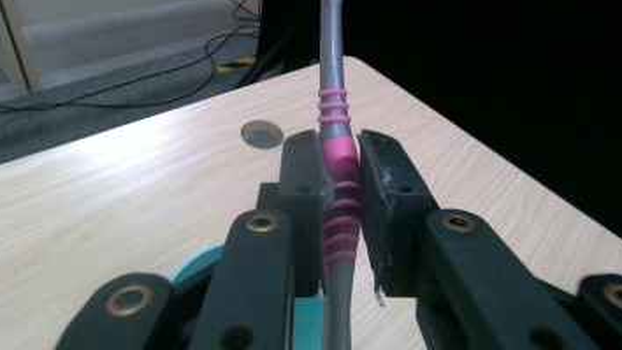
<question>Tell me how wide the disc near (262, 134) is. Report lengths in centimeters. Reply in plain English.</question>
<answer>A grasp on the disc near (262, 134) requires a jaw opening of about 4.7 cm.</answer>
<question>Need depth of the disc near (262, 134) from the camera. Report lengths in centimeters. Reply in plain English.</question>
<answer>The distance between the lens and the disc near (262, 134) is 44.5 cm.</answer>
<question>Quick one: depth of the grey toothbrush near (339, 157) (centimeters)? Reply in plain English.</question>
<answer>The grey toothbrush near (339, 157) lies at roughly 10.3 cm from the camera.</answer>
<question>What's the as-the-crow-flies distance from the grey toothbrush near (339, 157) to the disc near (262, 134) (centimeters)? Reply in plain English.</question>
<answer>The actual distance between the grey toothbrush near (339, 157) and the disc near (262, 134) is close to 34.7 cm.</answer>
